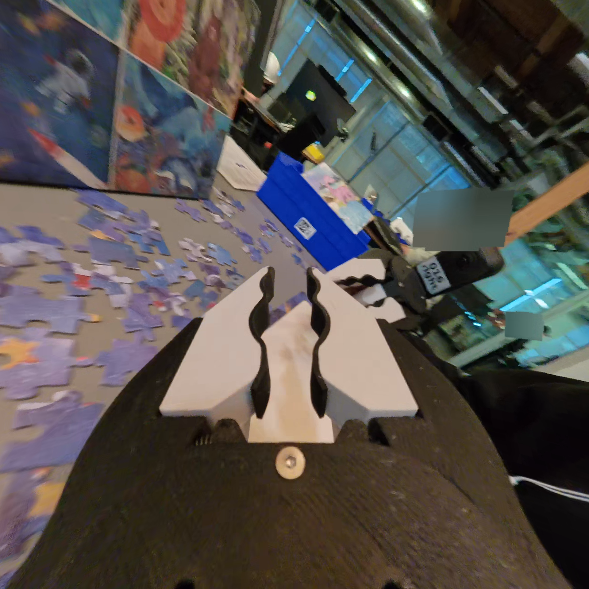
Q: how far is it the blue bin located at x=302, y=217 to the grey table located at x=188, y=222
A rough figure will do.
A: 293 mm
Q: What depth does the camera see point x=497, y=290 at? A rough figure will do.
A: 4630 mm
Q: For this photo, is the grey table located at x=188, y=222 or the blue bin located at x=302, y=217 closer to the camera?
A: the grey table
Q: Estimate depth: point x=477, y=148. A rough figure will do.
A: 4240 mm
